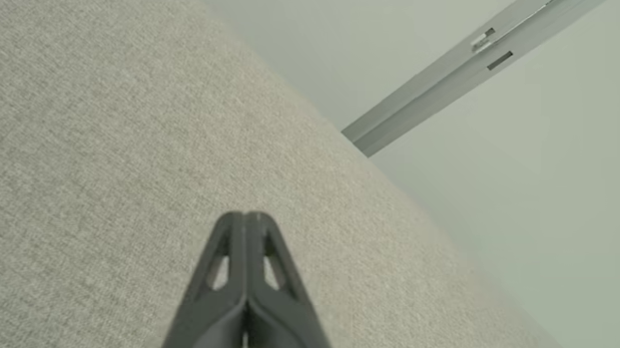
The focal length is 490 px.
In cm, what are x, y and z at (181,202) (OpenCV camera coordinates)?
(-6.1, 1.3, 22.5)

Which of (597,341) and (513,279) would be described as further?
(597,341)

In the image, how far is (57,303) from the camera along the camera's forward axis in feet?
0.504

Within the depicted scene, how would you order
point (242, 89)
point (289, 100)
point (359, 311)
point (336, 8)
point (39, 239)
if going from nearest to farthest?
point (39, 239), point (359, 311), point (242, 89), point (289, 100), point (336, 8)

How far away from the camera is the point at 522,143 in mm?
816

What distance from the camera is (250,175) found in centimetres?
28.2

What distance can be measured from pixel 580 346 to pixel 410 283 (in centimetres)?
89.6

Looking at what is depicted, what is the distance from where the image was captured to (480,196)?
0.876 metres

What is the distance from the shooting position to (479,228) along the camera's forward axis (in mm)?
912

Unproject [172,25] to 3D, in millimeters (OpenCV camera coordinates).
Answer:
(-90, -99, 315)

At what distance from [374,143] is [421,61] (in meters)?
0.149

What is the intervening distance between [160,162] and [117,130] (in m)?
0.025

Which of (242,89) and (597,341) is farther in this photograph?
(597,341)

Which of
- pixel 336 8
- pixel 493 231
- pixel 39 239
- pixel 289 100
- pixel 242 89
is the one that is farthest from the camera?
pixel 493 231

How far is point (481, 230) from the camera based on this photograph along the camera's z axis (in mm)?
915

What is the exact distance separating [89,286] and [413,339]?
8.92 inches

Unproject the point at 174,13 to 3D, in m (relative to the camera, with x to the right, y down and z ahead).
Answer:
(-0.093, -0.111, 0.328)

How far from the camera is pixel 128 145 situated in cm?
21.8

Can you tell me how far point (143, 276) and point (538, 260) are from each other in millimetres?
906

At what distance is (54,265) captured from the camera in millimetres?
159

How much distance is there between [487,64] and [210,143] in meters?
0.578

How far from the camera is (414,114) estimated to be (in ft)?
2.598

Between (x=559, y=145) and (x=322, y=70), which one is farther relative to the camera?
(x=559, y=145)
